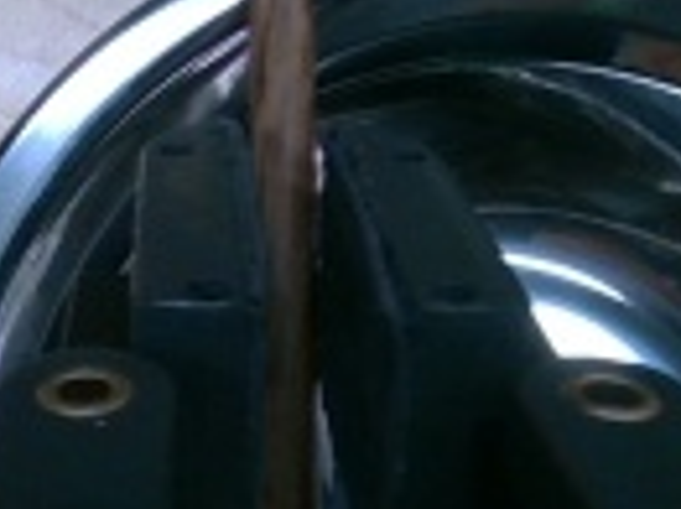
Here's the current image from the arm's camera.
Is point 470,464 more distant from the camera than 7 in?
(A) No
(B) Yes
(A)
Is point 480,428 more distant from the camera than 1 in?
(A) No
(B) Yes
(B)
Is point 18,438 more distant from the camera than 6 in?
(A) Yes
(B) No
(B)
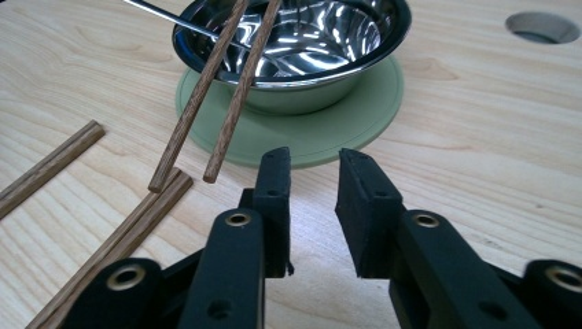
Is point 297,99 more distant from the camera than 10 in?
(A) No
(B) Yes
(A)
Is point 74,55 more distant from the camera than 5.9 in?
(A) Yes
(B) No
(A)
Is point 466,106 more distant from the camera than 3.2 in?
(A) Yes
(B) No
(A)
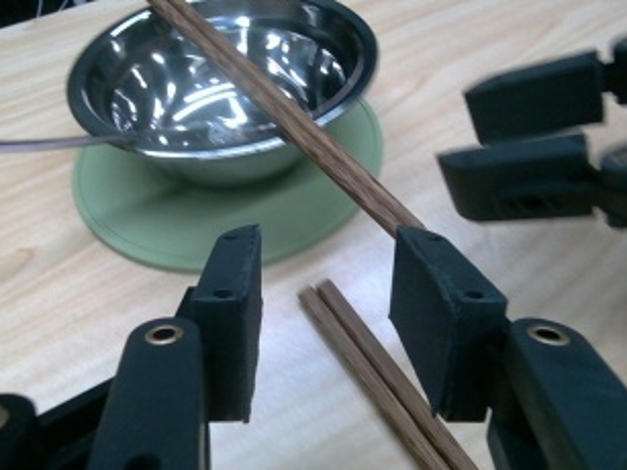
Is point 156,385 more distant from the camera than 3 in?
(A) No
(B) Yes
(A)
Is point 389,50 more distant from the camera than 4.6 in?
(A) No
(B) Yes
(B)
Is point 141,313 more distant from the camera than 4 in?
(A) Yes
(B) No
(A)
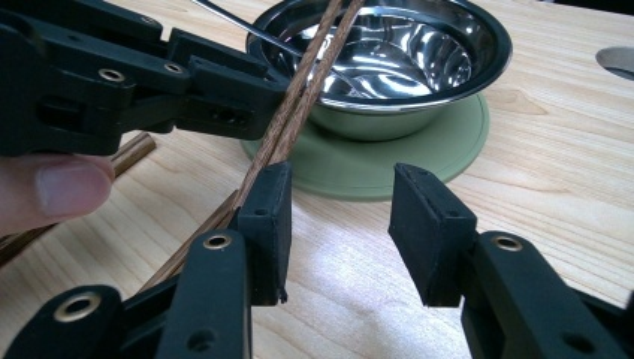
Is point 268,160 more distant from the camera than 2 in?
(A) No
(B) Yes
(B)
Is point 47,78 more distant from the camera than 1 in?
(A) No
(B) Yes
(B)
Is point 36,262 more distant from the camera than 11 in?
(A) Yes
(B) No
(B)
